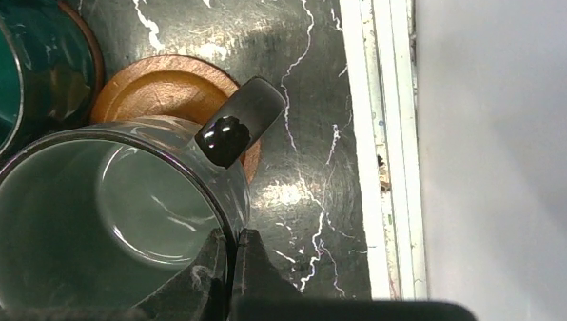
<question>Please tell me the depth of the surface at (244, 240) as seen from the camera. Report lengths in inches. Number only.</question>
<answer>4.9</answer>
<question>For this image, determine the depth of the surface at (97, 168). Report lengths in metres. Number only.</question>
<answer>0.165</answer>
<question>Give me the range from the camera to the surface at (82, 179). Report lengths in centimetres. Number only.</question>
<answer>16.1</answer>
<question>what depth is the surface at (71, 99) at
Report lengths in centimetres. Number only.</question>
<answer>21.6</answer>
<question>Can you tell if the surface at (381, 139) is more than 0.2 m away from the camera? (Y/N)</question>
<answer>Y.</answer>
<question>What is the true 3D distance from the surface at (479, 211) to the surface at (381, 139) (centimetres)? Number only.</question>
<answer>8.1</answer>
